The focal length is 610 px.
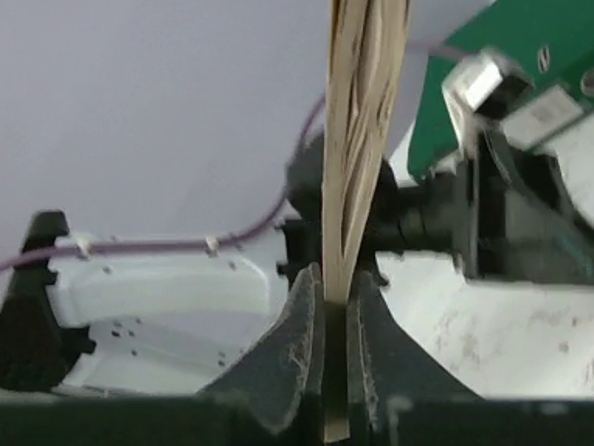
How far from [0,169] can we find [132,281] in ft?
1.344

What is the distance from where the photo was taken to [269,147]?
885mm

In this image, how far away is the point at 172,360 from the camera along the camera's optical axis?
1.838 ft

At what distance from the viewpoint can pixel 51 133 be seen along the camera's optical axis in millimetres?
784

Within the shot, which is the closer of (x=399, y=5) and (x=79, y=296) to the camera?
(x=399, y=5)

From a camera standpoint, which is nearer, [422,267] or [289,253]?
[289,253]

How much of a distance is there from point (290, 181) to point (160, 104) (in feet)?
1.416

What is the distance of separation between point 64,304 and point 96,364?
3.08 inches

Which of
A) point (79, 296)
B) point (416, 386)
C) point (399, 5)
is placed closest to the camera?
point (416, 386)

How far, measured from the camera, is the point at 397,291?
756 millimetres

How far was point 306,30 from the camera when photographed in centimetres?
83.2

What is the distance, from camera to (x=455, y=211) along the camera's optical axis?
0.408 meters

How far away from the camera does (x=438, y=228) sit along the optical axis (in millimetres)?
421

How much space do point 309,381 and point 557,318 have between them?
528 millimetres

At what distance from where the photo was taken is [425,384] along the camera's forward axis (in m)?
0.080

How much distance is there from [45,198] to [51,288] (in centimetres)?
39.1

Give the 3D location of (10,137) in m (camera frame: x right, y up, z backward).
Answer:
(-0.351, 0.107, -0.770)

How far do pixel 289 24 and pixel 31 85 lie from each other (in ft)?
1.097

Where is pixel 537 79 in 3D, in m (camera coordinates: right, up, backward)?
(0.245, 0.146, -0.593)

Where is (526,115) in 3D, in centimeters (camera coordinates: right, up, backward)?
(24.1, 11.3, -61.4)

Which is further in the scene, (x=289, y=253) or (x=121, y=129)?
(x=121, y=129)

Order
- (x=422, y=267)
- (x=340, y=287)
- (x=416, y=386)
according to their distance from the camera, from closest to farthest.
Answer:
(x=416, y=386), (x=340, y=287), (x=422, y=267)

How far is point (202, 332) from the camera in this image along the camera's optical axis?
3.177 ft
